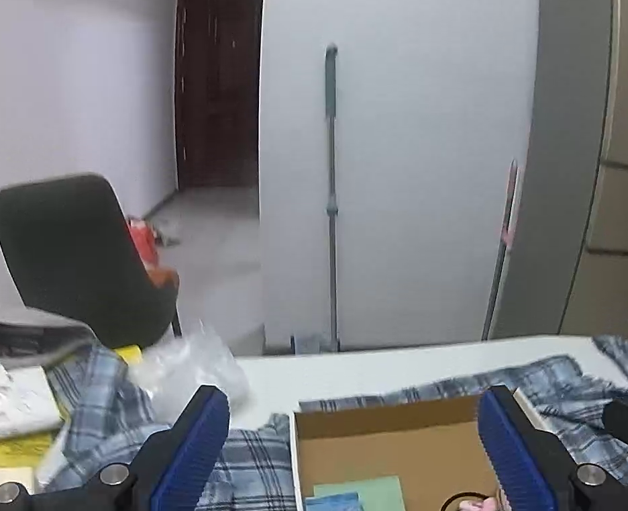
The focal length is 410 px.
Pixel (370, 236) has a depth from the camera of 1.454 m.
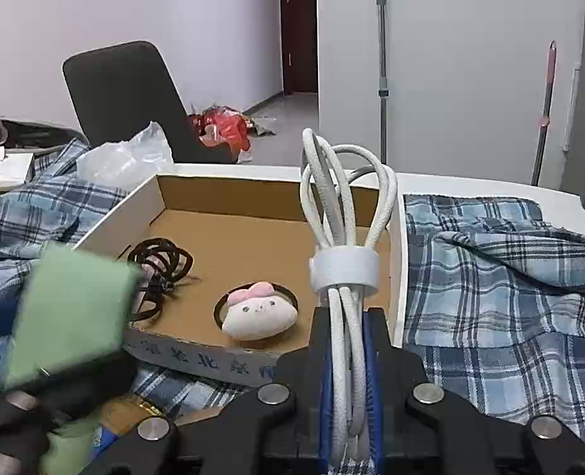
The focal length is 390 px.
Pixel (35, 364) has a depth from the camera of 0.131 m.
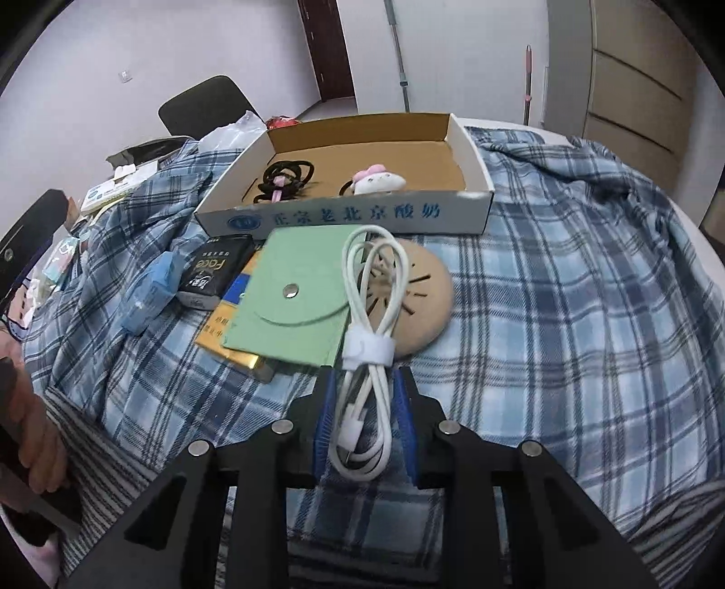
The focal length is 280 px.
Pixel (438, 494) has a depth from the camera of 0.102 m.
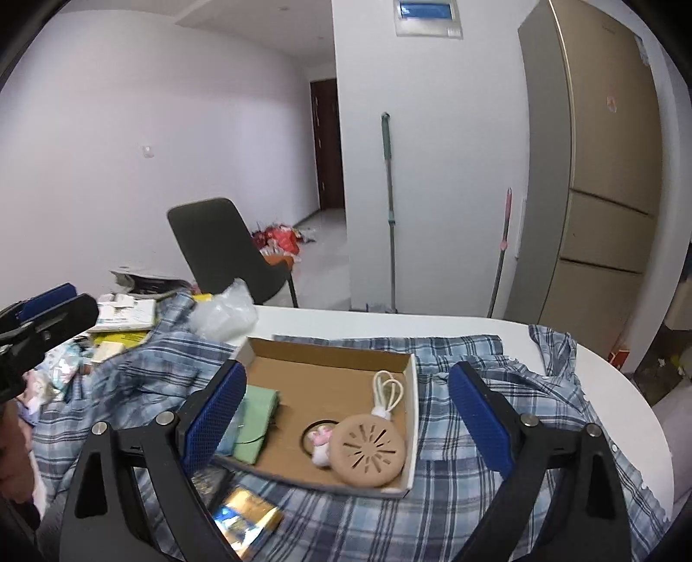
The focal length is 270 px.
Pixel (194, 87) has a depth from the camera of 1.409 m.
